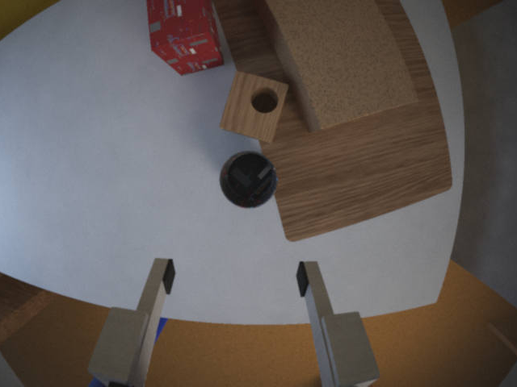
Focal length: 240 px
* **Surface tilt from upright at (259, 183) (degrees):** 90
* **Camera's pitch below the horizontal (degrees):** 79
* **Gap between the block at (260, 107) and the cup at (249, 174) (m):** 0.014
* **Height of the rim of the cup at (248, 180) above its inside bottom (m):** 0.038
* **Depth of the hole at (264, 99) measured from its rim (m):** 0.033
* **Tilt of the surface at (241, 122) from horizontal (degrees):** 0
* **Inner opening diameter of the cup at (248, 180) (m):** 0.056
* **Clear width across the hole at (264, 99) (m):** 0.028
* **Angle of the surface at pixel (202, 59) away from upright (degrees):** 0
